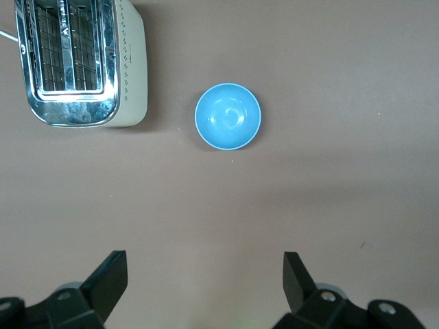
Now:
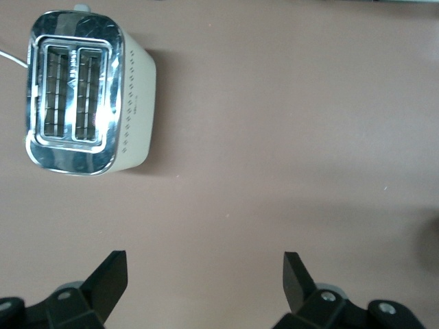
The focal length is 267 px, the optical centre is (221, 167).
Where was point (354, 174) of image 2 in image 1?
[348, 104]
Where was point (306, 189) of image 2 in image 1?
[303, 125]
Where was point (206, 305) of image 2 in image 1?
[222, 249]
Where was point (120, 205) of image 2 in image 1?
[126, 165]
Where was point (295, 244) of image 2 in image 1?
[300, 179]
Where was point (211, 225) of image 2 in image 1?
[217, 172]
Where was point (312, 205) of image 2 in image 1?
[311, 139]
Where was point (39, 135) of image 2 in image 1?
[39, 91]
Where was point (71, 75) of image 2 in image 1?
[63, 25]
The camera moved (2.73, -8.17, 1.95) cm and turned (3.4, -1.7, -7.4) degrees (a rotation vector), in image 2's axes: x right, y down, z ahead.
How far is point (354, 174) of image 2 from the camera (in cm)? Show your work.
In image 1: (348, 104)
Lens distortion: small
Without the rotation = (348, 104) rotated by (-3.4, 1.7, 7.4) degrees = (363, 137)
Disparity in y = 137 - 174 = -37 px
Pixels from centre = 137 - 167 = -30 px
Depth = (focal length * move down - pixels from centre * move ahead) / disparity = (267 * (-8.17) - (-30) * 1.95) / (-37) = (-2181.39 - (-58.5)) / (-37) = -2122.89 / (-37) = 57.4 cm
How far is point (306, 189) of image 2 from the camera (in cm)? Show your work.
In image 1: (303, 125)
Lens distortion: small
Without the rotation = (303, 125) rotated by (-3.4, 1.7, 7.4) degrees = (315, 152)
Disparity in y = 152 - 189 = -37 px
Pixels from centre = 152 - 167 = -15 px
Depth = (focal length * move down - pixels from centre * move ahead) / disparity = (267 * (-8.17) - (-15) * 1.95) / (-37) = (-2181.39 - (-29.25)) / (-37) = -2152.14 / (-37) = 58.2 cm
